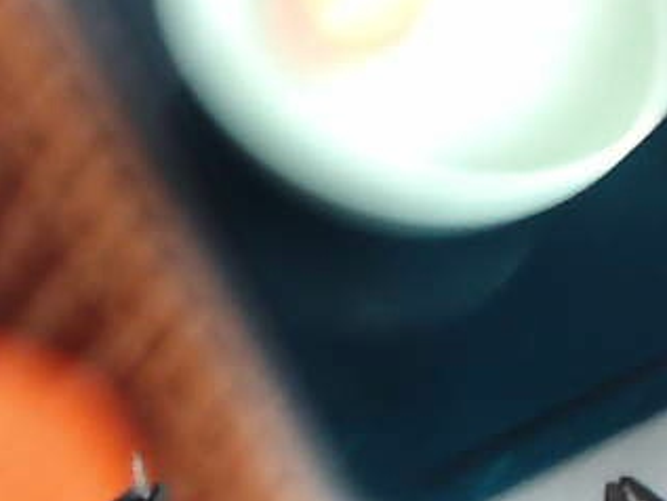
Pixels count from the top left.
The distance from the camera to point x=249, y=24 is 272 millimeters.
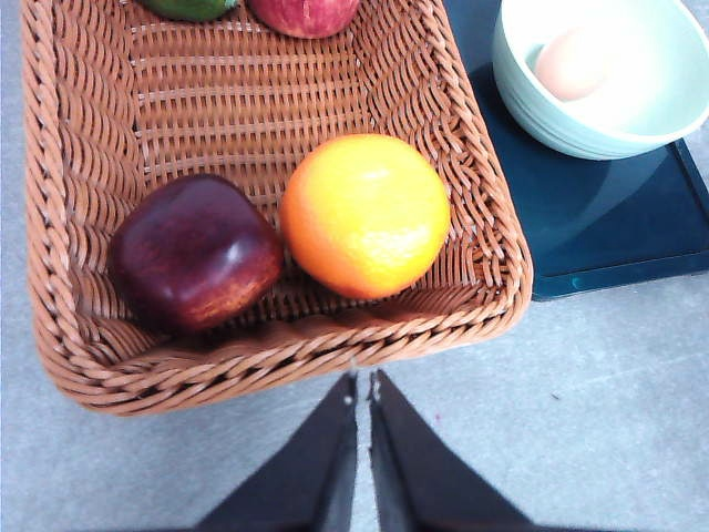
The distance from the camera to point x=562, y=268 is 302 millimeters.
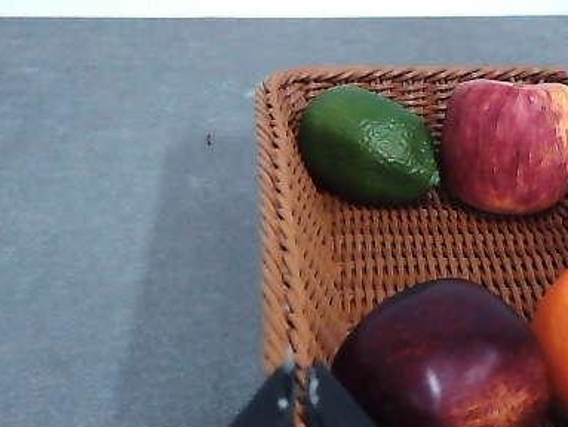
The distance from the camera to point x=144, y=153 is 452 millimeters.
